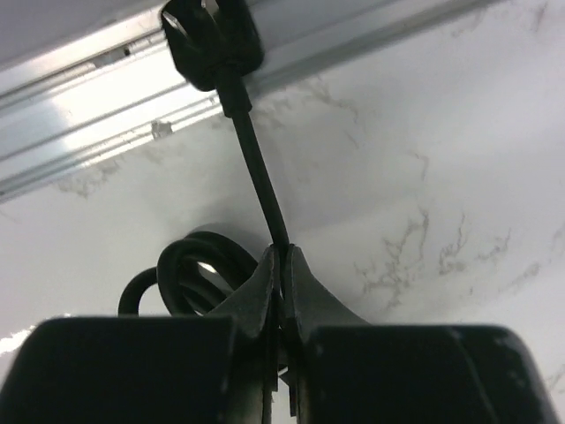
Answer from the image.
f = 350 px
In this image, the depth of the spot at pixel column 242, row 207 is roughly 158 mm.
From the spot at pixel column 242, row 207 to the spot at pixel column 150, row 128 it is 51 mm.
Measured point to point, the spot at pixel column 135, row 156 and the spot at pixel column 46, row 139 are 38 mm apart.
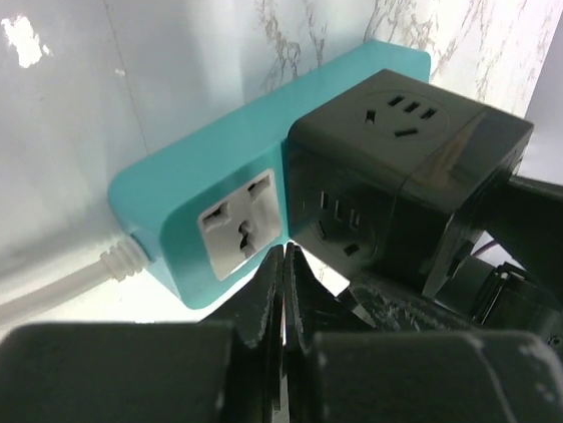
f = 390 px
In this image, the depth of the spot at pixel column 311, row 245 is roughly 161 mm.
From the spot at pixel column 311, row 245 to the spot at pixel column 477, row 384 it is 129 mm.
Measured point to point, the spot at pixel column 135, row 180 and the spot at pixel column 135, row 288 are 51 mm apart.
